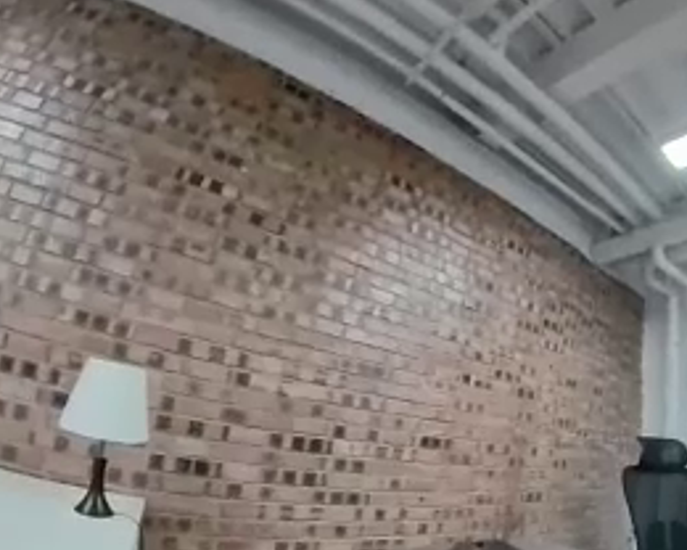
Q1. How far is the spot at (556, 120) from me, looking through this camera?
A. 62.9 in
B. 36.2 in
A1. A. 62.9 in

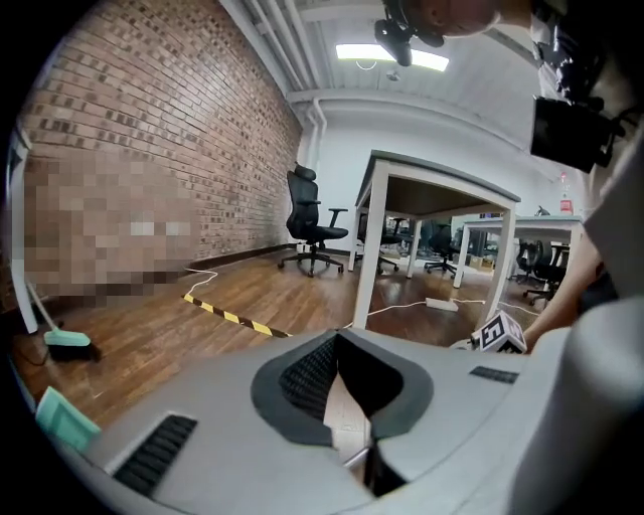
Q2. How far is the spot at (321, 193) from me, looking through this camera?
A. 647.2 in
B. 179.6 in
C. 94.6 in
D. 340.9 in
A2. C. 94.6 in

